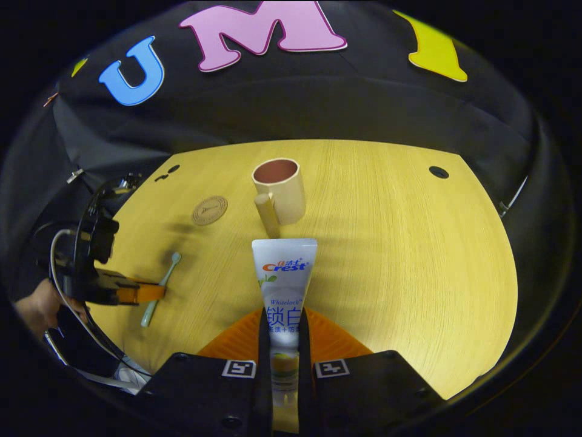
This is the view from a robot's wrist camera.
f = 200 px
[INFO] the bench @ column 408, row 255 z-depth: 271 millimetres
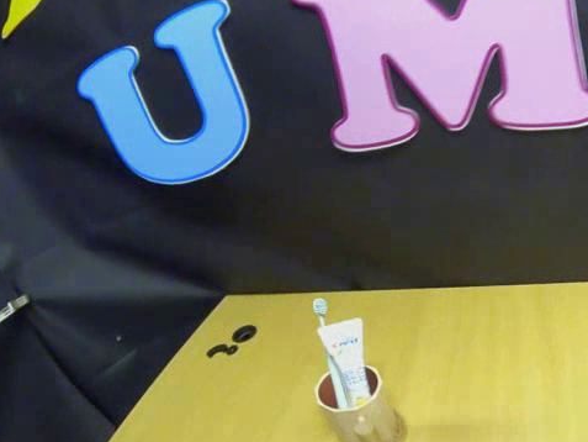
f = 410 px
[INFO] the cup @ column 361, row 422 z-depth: 357 millimetres
